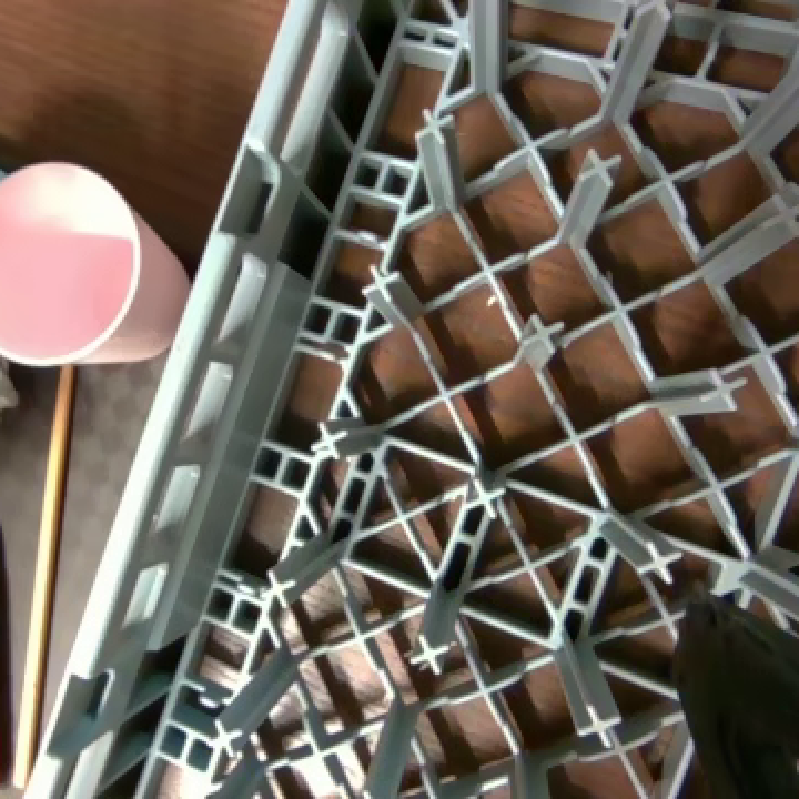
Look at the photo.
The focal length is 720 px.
Determine the axial distance between the fingertips and the rack seen at (540,400). Answer in cm. Reply in plain English. -> That'd be 20.2 cm.
Determine the axial distance between the fingertips and the pink cup seen at (63,263). Answer in cm. Reply in plain English. -> That'd be 23.5 cm.
Left or right of the claw is the rack seen at (540,400)? Reply in plain English. -> I'm going with right.
Gripper needs to go left or right to reach the pink cup seen at (63,263)? Reply in plain English. -> Left, no doubt.
